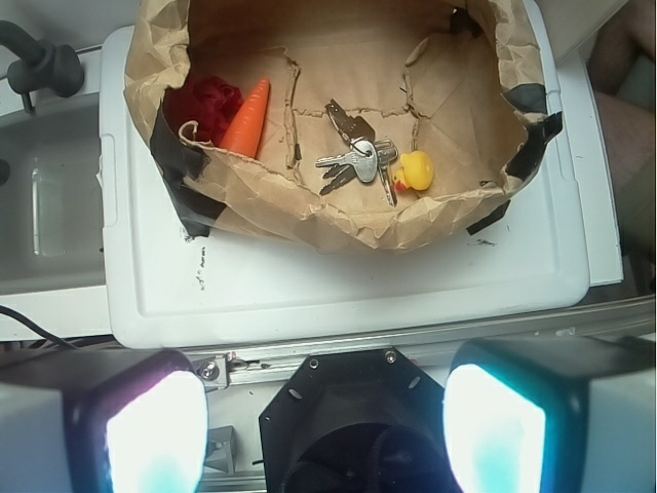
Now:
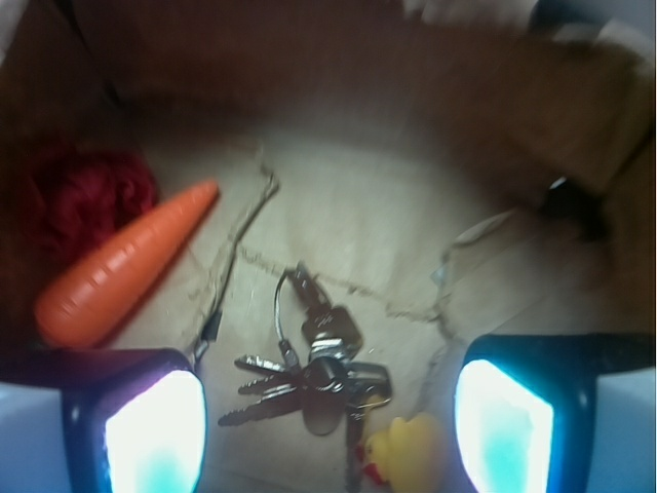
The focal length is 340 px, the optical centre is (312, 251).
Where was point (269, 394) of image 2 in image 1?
[339, 172]
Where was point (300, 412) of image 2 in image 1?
[356, 177]
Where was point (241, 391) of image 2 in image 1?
[324, 177]
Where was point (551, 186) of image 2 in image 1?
[452, 13]
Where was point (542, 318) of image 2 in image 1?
[465, 90]
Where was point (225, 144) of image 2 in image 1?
[260, 55]
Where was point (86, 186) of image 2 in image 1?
[214, 95]
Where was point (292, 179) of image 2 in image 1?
[305, 62]
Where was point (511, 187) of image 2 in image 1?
[429, 23]
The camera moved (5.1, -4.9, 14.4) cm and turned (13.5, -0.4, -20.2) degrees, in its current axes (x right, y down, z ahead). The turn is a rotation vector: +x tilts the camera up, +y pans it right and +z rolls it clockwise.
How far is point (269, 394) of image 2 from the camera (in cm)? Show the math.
In image 1: (339, 172)
Lens distortion: small
With the camera's turn undone = (339, 172) rotated by (-13.5, 0.4, 20.2) degrees = (352, 266)
Parallax in y = 266 - 394 = -128 px
Pixels from centre = 266 - 251 = 15 px
Depth = (focal length · move down - pixels from centre · move ahead) / parallax = (340 · (-4.9) - 15 · 14.4) / (-128) = (-1666 - 216) / (-128) = -1882 / (-128) = 14.7 cm
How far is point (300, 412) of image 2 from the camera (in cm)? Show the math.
In image 1: (356, 177)
Lens distortion: small
With the camera's turn undone = (356, 177) rotated by (-13.5, 0.4, 20.2) degrees = (366, 276)
Parallax in y = 276 - 412 = -136 px
Pixels from centre = 276 - 251 = 25 px
Depth = (focal length · move down - pixels from centre · move ahead) / parallax = (340 · (-4.9) - 25 · 14.4) / (-136) = (-1666 - 360) / (-136) = -2026 / (-136) = 14.9 cm
